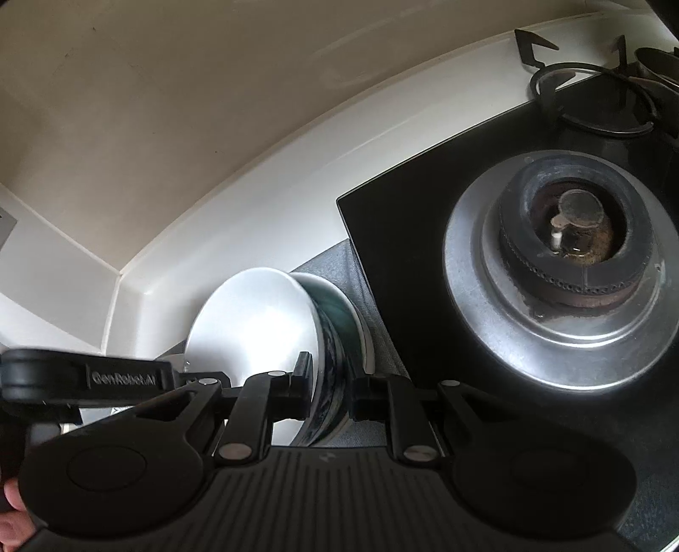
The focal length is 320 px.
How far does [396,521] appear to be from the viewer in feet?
0.131

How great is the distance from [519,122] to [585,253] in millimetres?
183

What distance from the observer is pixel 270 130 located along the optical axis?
331 millimetres

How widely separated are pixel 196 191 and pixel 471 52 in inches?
15.12

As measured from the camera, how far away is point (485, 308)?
19.4 cm

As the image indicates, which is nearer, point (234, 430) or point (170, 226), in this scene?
point (234, 430)

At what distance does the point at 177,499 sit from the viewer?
40 mm

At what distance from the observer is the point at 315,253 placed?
29.9cm

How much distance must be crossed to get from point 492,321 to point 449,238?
0.076 meters

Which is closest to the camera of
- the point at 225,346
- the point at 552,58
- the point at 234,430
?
the point at 234,430

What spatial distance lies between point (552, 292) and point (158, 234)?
45.9cm

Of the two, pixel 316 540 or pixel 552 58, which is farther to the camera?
pixel 552 58

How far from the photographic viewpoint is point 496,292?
19.2cm

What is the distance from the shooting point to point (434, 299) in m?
0.218

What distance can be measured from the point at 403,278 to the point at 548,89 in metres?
0.230

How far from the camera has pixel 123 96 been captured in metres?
0.243

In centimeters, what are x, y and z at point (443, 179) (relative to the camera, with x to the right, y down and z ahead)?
(9.8, -9.8, 26.6)

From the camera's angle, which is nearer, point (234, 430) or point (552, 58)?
point (234, 430)

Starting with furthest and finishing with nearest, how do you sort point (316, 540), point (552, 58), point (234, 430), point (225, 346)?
point (552, 58) → point (225, 346) → point (234, 430) → point (316, 540)

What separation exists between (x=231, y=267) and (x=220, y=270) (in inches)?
0.74

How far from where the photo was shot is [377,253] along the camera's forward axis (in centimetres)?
26.2

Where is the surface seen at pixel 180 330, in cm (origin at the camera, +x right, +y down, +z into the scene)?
(-18.9, 5.1, 35.3)

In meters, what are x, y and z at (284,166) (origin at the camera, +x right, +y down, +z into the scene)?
(-0.060, -0.144, 0.357)
